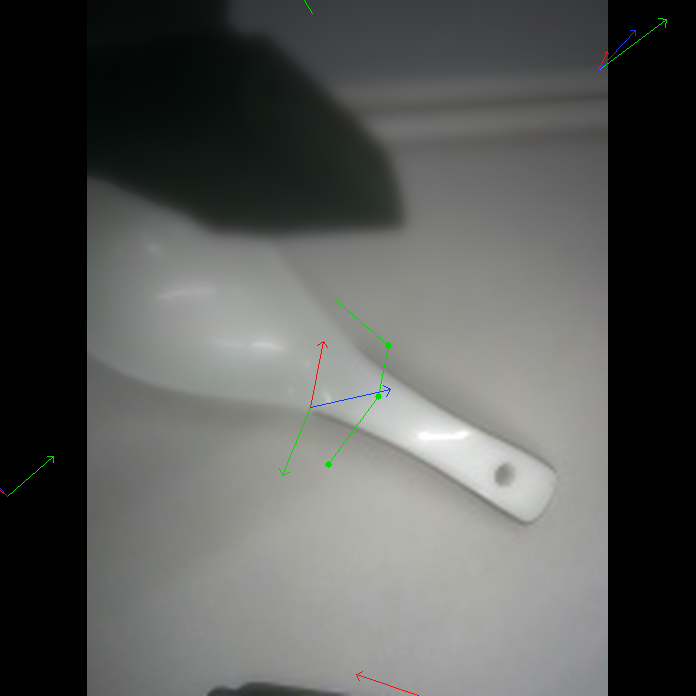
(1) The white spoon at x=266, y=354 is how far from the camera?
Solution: It's 169 mm away.
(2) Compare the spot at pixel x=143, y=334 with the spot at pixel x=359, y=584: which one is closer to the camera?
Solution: It's the spot at pixel x=143, y=334.
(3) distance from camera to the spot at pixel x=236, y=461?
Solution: I'd estimate 180 mm.
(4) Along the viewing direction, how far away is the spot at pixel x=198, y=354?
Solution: The camera is 165 mm from the spot at pixel x=198, y=354.
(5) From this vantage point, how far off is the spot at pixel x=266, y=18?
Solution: About 179 mm from the camera.
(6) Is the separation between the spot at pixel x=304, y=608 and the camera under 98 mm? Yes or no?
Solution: No.
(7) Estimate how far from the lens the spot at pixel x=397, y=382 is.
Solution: It's roughly 173 mm from the lens.
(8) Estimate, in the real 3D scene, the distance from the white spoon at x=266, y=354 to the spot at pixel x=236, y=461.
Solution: Looks like 29 mm.
